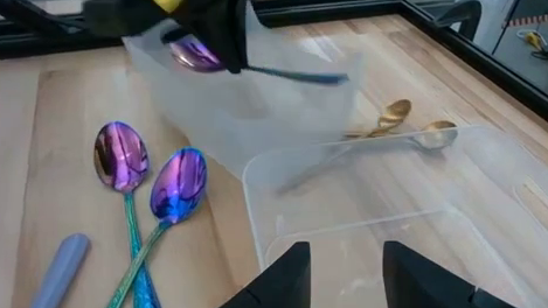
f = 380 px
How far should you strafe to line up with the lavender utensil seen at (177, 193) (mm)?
left: 118
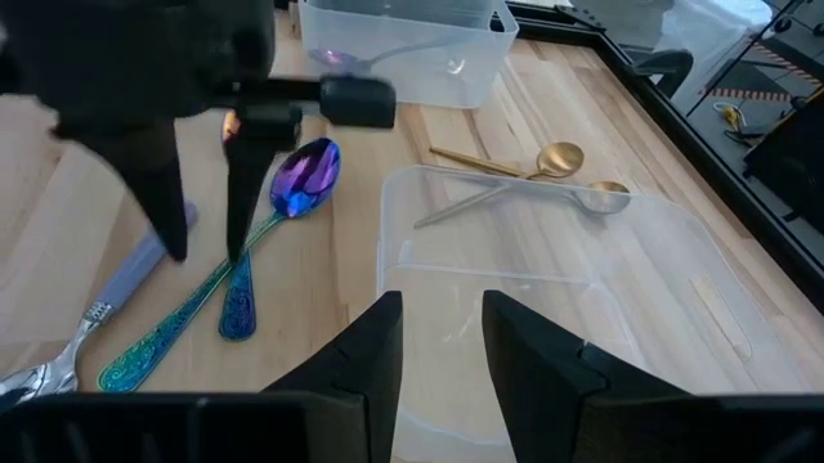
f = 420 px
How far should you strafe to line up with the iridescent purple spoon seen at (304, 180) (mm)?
left: 83
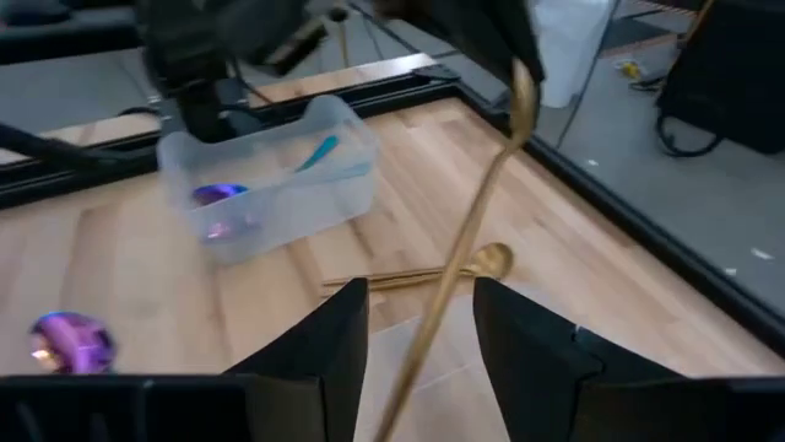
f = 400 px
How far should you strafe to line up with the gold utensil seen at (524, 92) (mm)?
right: 45
